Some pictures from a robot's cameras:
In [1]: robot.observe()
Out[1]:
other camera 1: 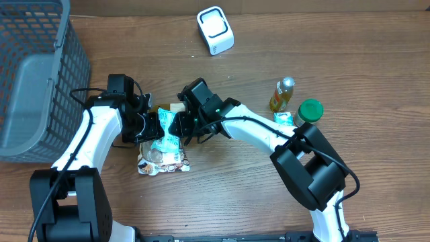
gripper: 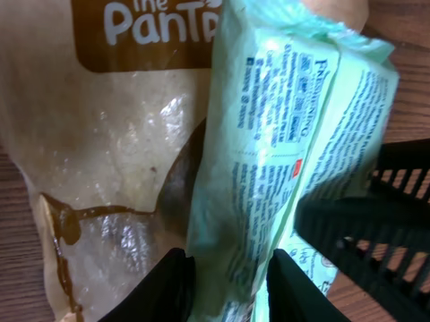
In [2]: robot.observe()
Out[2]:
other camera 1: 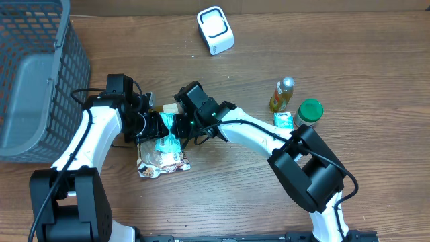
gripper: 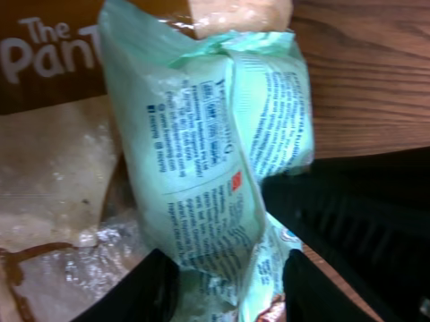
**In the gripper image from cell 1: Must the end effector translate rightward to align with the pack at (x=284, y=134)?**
yes

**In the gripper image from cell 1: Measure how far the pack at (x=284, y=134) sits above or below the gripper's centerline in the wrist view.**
About 4.3 cm up.

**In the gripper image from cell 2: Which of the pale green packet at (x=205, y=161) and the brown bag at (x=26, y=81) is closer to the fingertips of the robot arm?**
The answer is the pale green packet.

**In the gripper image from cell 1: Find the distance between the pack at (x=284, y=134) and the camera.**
About 8.3 cm.

